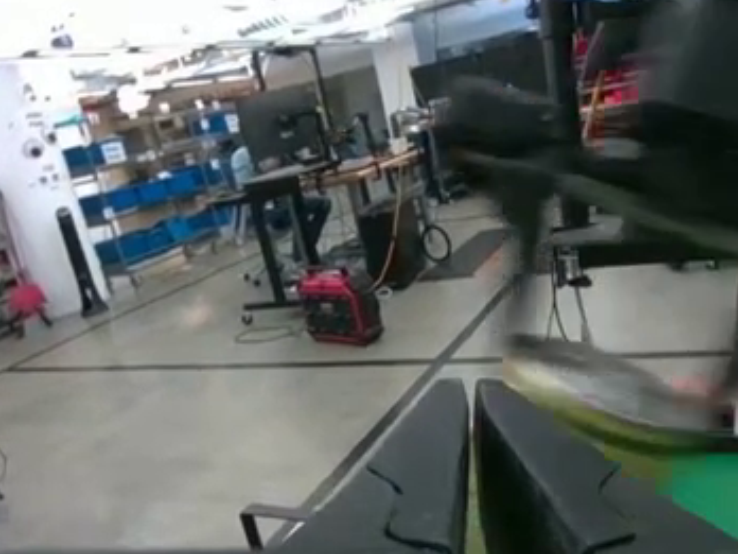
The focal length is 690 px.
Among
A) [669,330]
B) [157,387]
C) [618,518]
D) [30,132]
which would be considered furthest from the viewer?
[30,132]

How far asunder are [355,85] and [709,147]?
6075 millimetres

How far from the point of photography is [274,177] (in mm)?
4909

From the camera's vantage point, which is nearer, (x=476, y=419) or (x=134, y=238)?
(x=476, y=419)

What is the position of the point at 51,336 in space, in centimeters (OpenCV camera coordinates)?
(-260.7, 49.2, 578.8)

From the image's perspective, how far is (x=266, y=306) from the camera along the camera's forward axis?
200.56 inches

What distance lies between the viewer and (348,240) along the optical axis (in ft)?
18.29

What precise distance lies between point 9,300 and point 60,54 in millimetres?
2116

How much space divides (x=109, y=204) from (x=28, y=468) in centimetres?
328.5

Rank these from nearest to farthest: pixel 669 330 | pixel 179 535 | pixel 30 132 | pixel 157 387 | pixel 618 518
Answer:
pixel 618 518
pixel 179 535
pixel 669 330
pixel 157 387
pixel 30 132

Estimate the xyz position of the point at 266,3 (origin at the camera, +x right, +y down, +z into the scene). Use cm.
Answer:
(-89.9, -241.0, 614.0)

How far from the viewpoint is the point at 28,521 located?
2.86m

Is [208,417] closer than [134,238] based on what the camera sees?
Yes

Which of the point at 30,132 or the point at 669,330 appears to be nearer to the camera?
the point at 669,330

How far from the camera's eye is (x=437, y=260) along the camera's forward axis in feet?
17.69

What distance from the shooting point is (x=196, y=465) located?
300.2cm

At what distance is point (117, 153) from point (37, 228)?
0.93 metres

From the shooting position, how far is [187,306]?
225.24 inches

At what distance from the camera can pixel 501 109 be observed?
0.24m

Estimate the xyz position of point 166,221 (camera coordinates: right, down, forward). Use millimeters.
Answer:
(-1848, -503, 6419)

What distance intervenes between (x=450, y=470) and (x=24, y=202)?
257.51 inches

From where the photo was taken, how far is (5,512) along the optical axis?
9.763 ft

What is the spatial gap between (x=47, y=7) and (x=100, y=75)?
0.65 m
